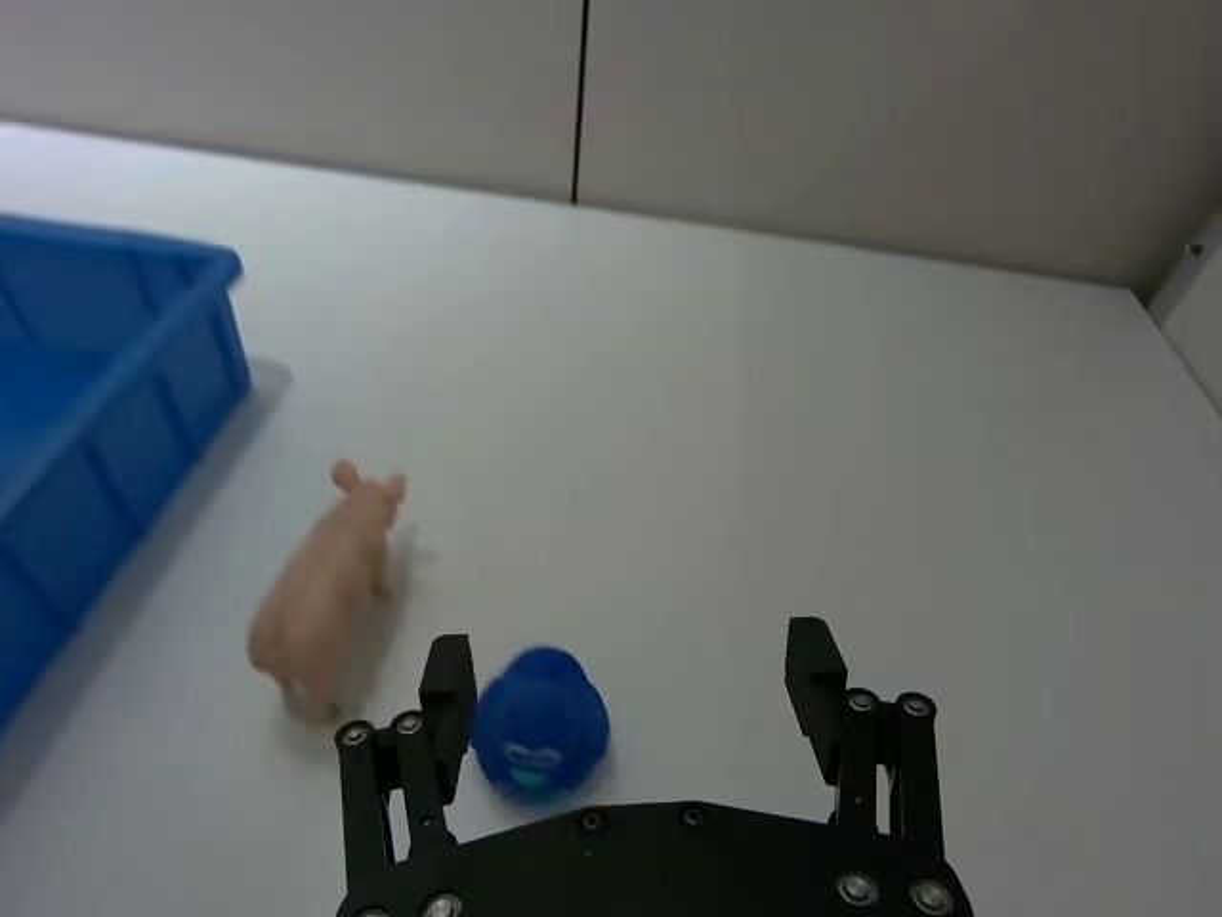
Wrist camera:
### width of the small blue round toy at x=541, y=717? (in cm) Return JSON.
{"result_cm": 5}

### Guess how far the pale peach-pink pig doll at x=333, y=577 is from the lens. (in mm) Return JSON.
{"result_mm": 258}

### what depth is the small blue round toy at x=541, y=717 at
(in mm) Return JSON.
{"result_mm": 233}

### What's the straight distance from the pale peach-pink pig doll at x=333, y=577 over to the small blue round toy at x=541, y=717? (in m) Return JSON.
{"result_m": 0.09}

